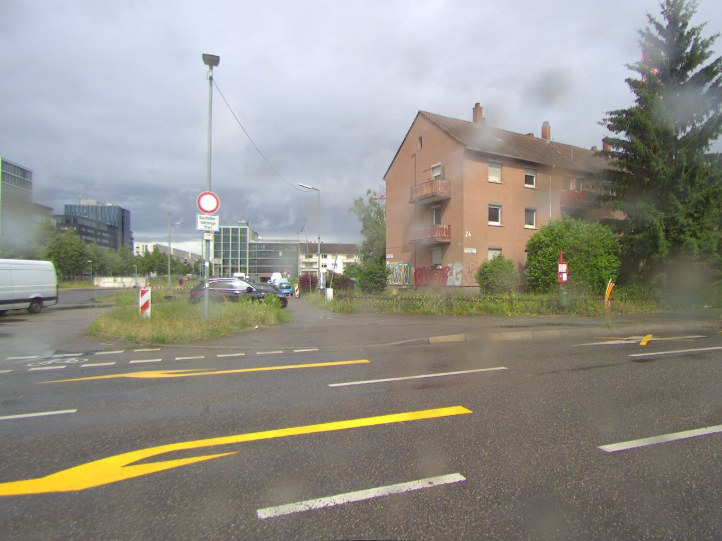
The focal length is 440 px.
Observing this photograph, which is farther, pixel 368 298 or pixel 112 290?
pixel 112 290

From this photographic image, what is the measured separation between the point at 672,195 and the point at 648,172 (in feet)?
8.08

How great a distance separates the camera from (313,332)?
36.6 ft

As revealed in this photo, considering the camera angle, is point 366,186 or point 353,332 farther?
point 366,186

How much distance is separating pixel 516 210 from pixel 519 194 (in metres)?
1.19

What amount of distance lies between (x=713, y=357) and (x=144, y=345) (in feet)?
38.1

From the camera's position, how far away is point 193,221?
11.8 m

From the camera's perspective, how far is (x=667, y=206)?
26590 millimetres

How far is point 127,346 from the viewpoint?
36.4 feet

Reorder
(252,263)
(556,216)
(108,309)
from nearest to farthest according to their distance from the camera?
(252,263), (108,309), (556,216)

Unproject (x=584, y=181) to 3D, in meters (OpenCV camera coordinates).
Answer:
(14.53, -5.56, 28.60)

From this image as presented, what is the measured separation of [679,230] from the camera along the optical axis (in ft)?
79.7

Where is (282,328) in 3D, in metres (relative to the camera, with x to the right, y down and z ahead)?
(-2.01, 1.44, 11.47)

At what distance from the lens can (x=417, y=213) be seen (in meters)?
32.1

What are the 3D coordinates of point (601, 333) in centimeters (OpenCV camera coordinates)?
(607, 153, 1108)

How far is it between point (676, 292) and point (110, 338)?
910 inches

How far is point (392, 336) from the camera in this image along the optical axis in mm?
10052

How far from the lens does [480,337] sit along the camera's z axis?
10545 mm

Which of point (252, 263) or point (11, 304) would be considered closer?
point (252, 263)

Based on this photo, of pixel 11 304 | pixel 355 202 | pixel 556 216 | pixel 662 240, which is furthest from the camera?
pixel 355 202

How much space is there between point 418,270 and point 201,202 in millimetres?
21536

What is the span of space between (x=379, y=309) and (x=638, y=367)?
12.5 metres

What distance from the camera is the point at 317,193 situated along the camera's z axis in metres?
29.1
